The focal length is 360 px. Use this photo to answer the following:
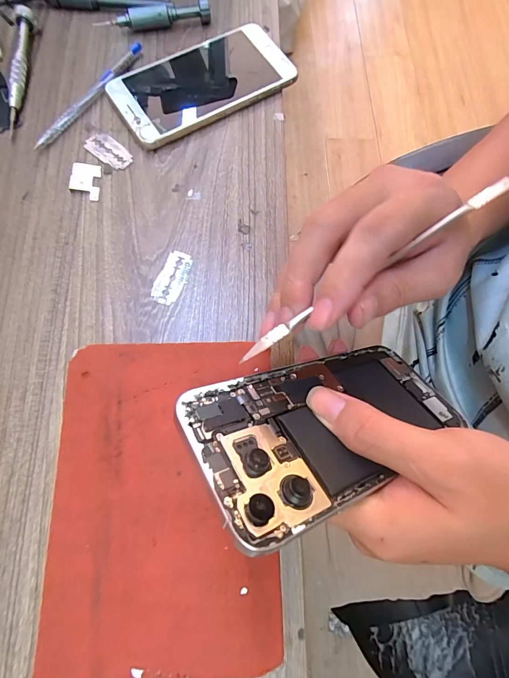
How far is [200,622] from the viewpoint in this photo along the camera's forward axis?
0.167 metres

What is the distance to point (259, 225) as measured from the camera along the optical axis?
27.9 centimetres

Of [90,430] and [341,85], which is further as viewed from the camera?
[341,85]

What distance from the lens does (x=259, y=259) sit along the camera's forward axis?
0.889 feet

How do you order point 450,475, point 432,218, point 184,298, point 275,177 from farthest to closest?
point 275,177
point 184,298
point 432,218
point 450,475

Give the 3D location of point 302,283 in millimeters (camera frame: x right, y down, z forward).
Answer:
(24, -27, 174)

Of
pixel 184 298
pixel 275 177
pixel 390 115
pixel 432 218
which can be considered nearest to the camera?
pixel 432 218

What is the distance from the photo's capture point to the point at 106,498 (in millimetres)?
184

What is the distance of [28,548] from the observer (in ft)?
0.690

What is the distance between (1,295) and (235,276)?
16.8 centimetres

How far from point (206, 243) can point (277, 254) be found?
0.056 meters

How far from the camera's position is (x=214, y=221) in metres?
0.280

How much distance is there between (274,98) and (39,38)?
225 millimetres

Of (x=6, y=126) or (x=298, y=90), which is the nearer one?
(x=6, y=126)

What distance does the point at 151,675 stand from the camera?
0.162 m

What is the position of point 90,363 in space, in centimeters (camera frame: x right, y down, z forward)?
(-9.3, 1.4, 20.2)

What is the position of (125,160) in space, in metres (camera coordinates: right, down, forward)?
(-0.105, -0.146, 0.291)

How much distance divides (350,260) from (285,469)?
0.321ft

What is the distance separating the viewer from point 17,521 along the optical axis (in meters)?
0.214

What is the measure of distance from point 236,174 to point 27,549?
0.296m

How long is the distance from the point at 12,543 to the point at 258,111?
0.370 metres

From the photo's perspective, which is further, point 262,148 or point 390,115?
point 390,115

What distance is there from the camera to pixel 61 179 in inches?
11.24
